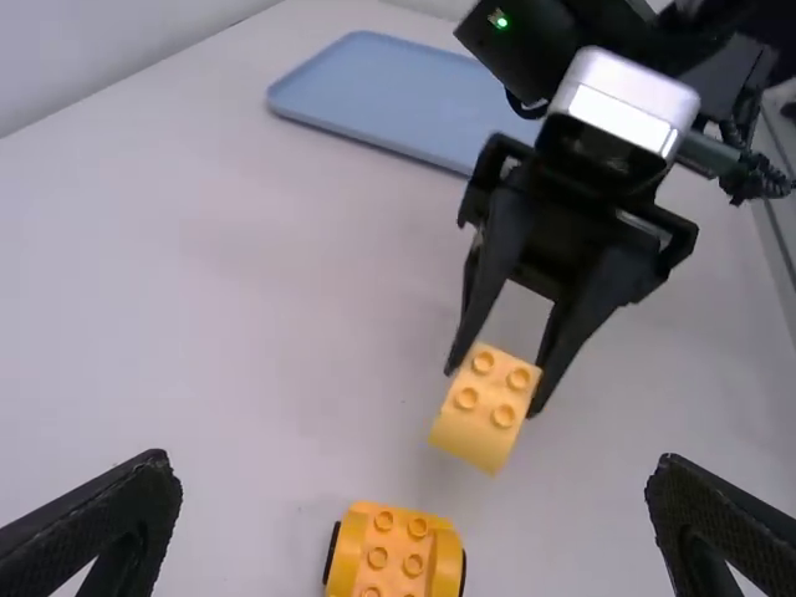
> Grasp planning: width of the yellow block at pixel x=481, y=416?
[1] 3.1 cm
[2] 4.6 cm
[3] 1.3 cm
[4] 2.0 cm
[1]
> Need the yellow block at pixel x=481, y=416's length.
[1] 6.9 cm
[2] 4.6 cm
[2]
